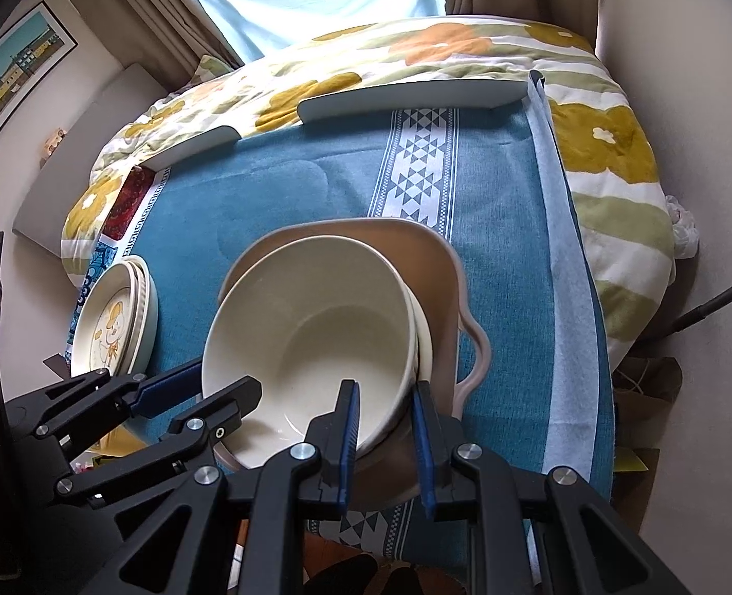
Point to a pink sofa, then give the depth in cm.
not in this picture
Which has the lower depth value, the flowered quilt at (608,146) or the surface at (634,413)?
the flowered quilt at (608,146)
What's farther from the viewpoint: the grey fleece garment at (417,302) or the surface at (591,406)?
not visible
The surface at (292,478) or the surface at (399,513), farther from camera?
the surface at (399,513)
